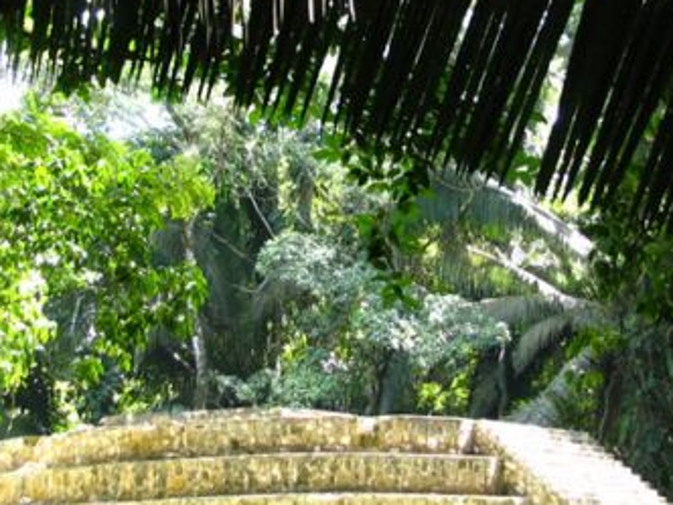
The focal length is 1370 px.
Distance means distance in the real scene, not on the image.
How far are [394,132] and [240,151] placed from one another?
2757 cm

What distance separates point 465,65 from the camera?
8.74ft

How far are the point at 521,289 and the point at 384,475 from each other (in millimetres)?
6915

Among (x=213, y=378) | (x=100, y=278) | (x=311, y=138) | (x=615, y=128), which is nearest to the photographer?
(x=615, y=128)

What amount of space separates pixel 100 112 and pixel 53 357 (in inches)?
264

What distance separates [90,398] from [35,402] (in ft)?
5.76

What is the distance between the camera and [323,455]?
2240 centimetres

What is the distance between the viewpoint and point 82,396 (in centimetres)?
3228

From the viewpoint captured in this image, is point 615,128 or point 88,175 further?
point 88,175

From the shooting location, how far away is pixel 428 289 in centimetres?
2855

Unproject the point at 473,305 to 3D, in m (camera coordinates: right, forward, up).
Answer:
(2.75, 27.69, -1.06)

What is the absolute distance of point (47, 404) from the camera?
34.8 metres

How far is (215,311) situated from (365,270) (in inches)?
238

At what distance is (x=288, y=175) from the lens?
3158cm

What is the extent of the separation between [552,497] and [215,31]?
18.3 m

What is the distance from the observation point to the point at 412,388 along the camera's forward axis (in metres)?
32.5

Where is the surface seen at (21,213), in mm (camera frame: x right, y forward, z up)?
(-2113, 9073, 258)

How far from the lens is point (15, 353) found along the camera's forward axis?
9655mm

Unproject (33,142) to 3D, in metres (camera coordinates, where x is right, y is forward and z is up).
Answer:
(-1.98, 8.83, 0.71)

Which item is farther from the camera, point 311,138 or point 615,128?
point 311,138

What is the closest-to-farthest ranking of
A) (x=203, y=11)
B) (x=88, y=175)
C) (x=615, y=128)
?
(x=203, y=11) → (x=615, y=128) → (x=88, y=175)

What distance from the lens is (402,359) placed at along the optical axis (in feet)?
104

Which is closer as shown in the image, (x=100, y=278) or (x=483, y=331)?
(x=100, y=278)
